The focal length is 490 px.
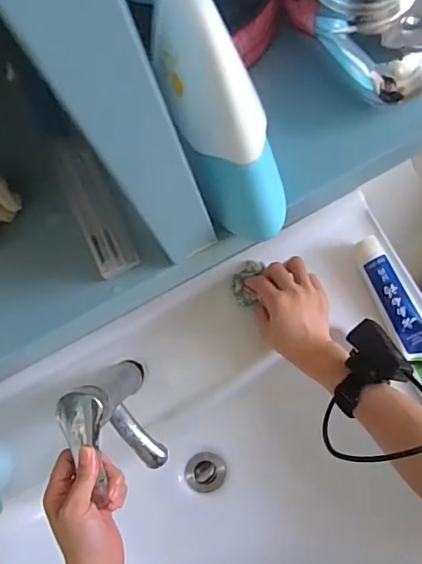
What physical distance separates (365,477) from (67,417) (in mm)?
373

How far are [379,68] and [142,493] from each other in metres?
0.66

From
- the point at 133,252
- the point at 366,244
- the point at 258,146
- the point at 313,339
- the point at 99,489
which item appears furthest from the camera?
the point at 366,244

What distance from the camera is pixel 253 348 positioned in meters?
0.59

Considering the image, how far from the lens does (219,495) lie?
2.229 ft

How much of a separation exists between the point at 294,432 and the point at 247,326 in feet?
0.60

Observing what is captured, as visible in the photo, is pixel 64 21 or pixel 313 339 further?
pixel 313 339

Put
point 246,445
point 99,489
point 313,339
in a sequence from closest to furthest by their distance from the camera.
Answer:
point 99,489
point 313,339
point 246,445

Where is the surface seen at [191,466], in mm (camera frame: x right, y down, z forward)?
(-28, 276, 706)

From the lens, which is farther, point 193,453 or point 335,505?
point 193,453

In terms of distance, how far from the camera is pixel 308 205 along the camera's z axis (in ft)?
0.61

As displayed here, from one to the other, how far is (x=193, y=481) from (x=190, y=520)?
0.06m

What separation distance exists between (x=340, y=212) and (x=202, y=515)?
455 mm

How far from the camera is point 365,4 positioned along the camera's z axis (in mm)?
179

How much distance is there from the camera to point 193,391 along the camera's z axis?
1.938ft

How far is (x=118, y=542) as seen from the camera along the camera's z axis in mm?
432

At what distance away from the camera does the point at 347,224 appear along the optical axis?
1.986ft

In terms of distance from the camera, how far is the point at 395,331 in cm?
55.4

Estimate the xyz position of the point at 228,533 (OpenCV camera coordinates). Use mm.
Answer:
(25, 351, 640)

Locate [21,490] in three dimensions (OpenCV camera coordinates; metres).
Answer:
(-0.227, 0.256, 0.598)

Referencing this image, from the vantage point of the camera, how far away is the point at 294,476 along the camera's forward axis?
638mm

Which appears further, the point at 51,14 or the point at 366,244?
the point at 366,244

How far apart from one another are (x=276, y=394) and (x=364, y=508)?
19.7 centimetres
